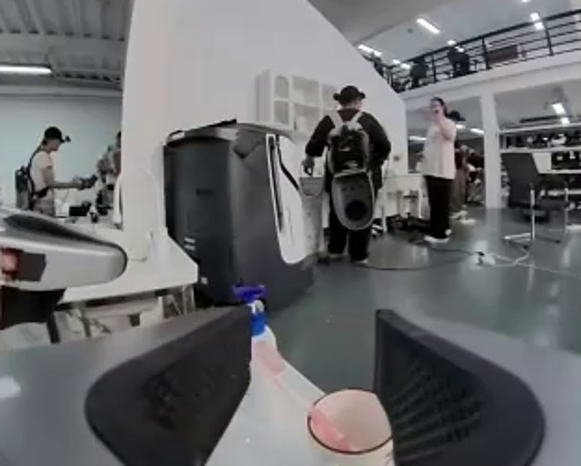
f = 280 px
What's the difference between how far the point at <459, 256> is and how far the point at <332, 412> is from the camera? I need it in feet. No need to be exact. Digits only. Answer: 7
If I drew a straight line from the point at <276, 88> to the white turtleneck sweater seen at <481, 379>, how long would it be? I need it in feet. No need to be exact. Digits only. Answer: Not in frame.
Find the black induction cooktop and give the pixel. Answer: Can't see any black induction cooktop.
